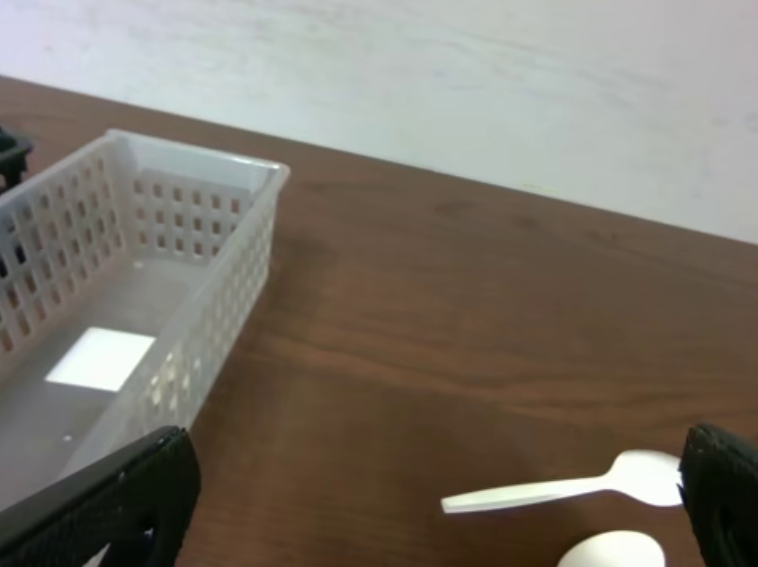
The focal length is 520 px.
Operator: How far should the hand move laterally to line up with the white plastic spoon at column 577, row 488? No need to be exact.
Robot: Around 84 millimetres right.
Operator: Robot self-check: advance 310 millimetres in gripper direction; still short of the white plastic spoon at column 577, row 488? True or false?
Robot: false
